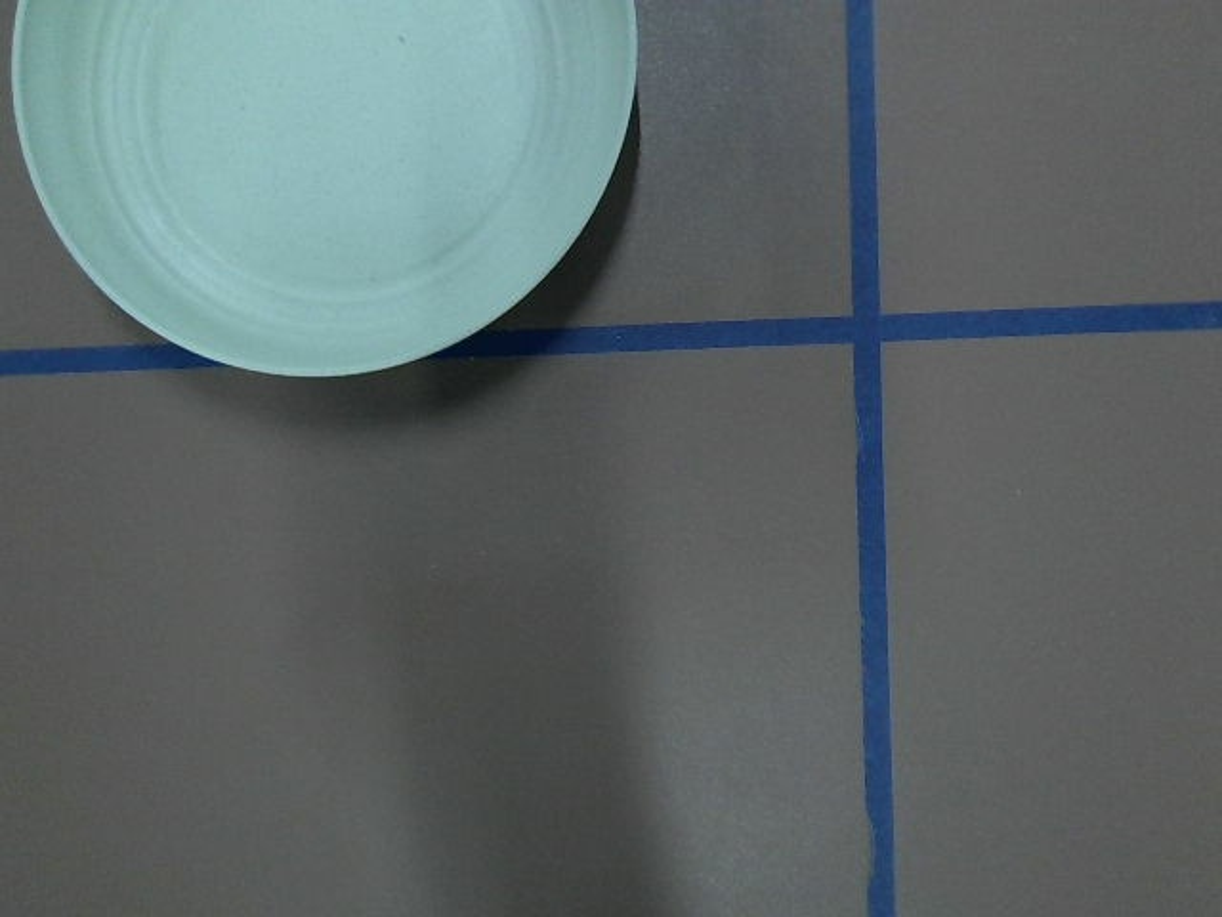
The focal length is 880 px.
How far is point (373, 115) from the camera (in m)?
0.34
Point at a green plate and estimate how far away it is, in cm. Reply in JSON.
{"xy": [312, 186], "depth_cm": 33.8}
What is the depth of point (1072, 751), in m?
0.33
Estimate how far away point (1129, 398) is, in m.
0.33
